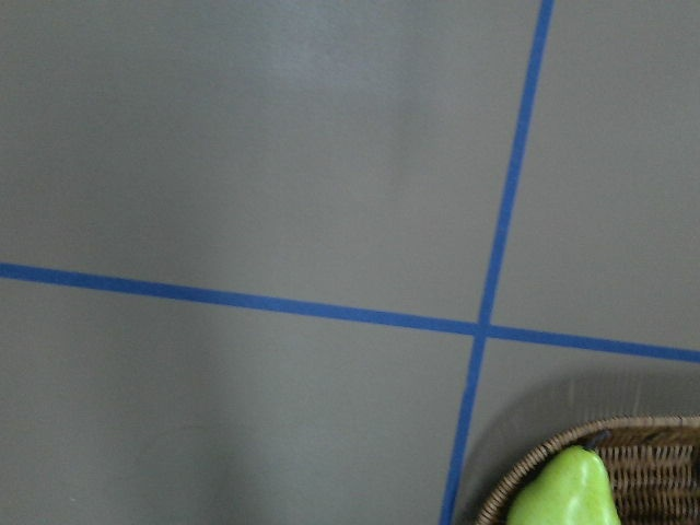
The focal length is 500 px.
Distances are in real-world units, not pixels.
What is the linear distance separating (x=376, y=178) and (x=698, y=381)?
1.014ft

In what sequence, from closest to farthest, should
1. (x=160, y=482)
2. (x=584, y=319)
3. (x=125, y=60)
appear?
(x=125, y=60) → (x=160, y=482) → (x=584, y=319)

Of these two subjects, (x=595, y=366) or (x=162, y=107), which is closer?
(x=162, y=107)

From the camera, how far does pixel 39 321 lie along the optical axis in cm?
33.4

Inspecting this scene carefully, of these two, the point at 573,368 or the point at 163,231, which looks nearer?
the point at 163,231

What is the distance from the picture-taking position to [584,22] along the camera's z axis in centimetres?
37.2

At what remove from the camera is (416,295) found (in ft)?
1.21

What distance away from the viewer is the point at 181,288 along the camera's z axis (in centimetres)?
34.5

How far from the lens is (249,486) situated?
36.1cm

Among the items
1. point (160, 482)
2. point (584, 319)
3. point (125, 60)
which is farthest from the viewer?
point (584, 319)

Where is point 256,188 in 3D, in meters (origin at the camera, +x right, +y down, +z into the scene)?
(-0.065, -0.050, 0.348)

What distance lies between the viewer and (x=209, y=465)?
0.36m

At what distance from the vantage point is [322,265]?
35.8 centimetres

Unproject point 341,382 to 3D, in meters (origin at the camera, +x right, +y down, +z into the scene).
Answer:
(-0.006, 0.088, 0.366)

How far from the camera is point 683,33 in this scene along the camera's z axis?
0.38 meters

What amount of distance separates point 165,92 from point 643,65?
350mm

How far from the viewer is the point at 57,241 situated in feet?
1.09

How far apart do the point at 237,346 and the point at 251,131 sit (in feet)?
0.49

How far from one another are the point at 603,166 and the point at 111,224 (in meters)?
0.36

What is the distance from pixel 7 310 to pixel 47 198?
78 mm

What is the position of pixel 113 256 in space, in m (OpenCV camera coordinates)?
(-0.159, -0.003, 0.338)

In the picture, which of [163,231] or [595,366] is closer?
[163,231]

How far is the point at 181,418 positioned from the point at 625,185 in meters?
0.37
